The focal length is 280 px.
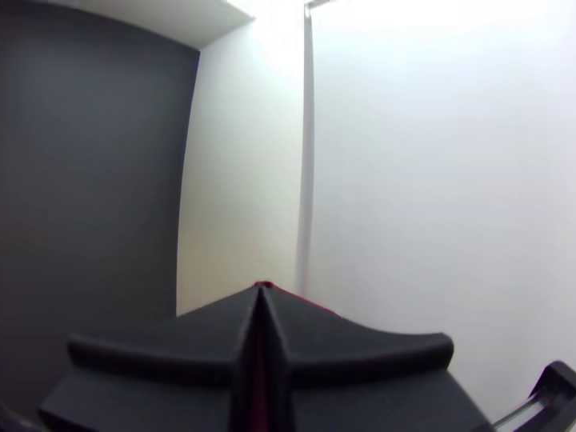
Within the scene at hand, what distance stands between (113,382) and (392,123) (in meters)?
0.608

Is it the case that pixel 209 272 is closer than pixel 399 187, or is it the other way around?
pixel 399 187

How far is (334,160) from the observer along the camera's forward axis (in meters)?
0.622

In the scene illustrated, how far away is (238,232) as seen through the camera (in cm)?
79.3

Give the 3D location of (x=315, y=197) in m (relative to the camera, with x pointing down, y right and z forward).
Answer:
(-0.044, 0.065, 0.649)

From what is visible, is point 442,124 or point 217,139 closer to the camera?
point 442,124

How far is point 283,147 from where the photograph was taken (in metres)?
0.700

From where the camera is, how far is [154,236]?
89.3 cm

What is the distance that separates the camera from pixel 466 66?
42.4cm

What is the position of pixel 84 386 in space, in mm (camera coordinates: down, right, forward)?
(28, -33, 30)

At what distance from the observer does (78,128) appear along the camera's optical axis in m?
0.636

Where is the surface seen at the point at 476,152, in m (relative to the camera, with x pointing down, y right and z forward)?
(-0.122, 0.366, 0.432)

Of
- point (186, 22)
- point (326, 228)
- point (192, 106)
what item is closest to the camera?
point (326, 228)

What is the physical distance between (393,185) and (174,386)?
22.17 inches

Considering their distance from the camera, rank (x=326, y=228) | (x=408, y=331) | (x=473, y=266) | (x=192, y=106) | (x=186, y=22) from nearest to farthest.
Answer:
(x=473, y=266) < (x=408, y=331) < (x=326, y=228) < (x=186, y=22) < (x=192, y=106)

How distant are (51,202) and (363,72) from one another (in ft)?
3.016

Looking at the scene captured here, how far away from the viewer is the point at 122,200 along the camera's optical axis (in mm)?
784

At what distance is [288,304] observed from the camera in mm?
79

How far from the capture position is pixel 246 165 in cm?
78.0

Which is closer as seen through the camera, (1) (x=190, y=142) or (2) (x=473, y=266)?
(2) (x=473, y=266)

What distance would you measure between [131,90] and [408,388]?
39.99 inches

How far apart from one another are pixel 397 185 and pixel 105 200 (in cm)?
82.4

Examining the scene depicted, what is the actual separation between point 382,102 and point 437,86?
0.133 metres
